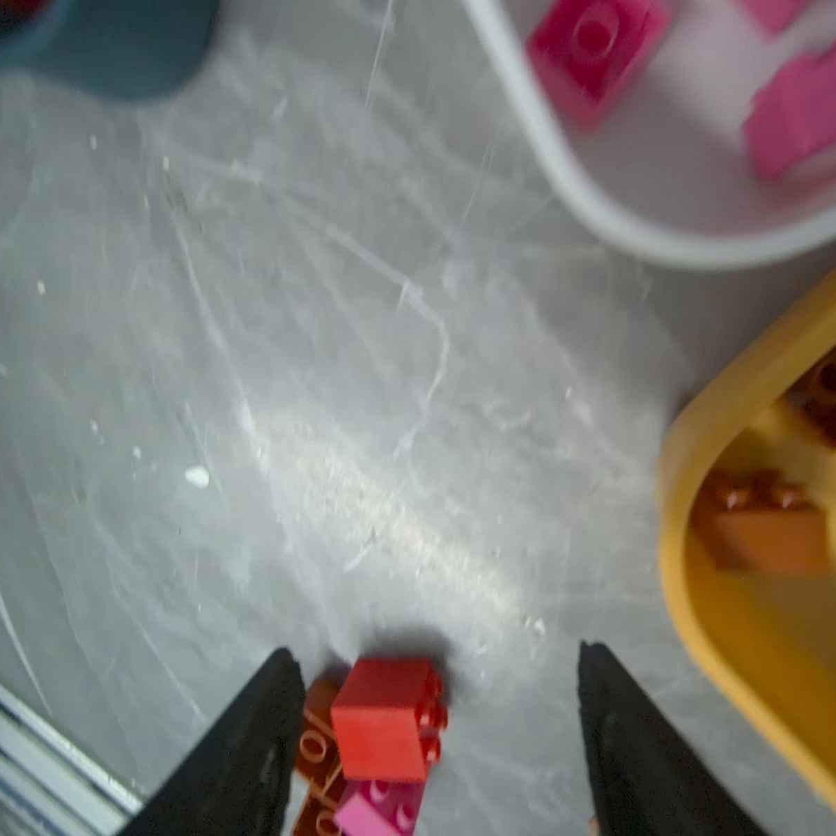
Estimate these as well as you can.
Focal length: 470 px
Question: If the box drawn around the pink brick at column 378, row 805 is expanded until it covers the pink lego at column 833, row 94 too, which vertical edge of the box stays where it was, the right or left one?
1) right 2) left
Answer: 2

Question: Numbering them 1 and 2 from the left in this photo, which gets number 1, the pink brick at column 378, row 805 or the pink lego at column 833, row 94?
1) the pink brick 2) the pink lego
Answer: 1

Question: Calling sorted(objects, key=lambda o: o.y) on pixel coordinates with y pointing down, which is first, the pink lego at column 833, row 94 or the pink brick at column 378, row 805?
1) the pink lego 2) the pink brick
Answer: 1

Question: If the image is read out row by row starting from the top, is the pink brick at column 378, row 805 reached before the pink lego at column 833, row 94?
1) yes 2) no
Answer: 2

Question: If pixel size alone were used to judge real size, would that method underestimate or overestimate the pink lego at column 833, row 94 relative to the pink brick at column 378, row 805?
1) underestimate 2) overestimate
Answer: 2

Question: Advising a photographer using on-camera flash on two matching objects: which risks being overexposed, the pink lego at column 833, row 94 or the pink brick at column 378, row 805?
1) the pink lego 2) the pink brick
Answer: 1

